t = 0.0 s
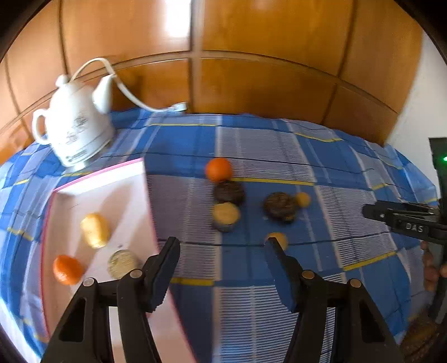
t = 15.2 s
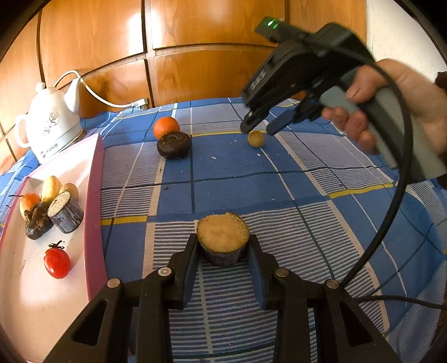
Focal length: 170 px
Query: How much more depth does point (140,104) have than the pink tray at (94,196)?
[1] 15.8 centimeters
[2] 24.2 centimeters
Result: [2]
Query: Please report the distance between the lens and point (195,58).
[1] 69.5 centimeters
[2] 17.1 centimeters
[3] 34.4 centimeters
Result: [3]
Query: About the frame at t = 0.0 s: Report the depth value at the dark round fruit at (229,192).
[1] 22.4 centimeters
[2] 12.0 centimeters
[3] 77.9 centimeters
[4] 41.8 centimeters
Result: [1]
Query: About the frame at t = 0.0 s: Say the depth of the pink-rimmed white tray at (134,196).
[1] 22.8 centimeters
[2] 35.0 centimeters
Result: [1]
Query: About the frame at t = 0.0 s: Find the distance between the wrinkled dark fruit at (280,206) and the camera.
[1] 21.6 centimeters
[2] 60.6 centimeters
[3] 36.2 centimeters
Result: [1]
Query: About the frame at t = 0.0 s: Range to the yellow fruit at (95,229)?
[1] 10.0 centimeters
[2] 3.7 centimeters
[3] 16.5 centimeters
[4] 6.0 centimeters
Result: [3]
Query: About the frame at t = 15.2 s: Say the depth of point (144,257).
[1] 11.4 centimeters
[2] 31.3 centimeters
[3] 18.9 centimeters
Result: [1]
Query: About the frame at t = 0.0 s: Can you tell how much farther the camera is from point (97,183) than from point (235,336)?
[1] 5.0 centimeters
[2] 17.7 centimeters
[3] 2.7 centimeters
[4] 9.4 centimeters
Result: [4]
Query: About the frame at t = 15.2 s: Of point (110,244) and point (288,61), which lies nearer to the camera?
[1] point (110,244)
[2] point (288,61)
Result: [2]
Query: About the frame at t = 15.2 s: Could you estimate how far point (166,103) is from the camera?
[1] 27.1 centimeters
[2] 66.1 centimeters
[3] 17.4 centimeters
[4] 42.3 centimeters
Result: [4]
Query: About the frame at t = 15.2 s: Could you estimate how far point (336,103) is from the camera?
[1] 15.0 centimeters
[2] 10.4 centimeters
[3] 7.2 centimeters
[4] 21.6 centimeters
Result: [2]
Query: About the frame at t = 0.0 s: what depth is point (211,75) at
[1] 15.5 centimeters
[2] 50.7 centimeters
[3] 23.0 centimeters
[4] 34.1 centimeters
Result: [4]
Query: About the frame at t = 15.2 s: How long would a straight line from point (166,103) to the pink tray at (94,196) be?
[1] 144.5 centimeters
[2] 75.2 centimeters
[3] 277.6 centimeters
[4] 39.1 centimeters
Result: [4]
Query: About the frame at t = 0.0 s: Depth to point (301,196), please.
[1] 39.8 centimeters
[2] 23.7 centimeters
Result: [2]
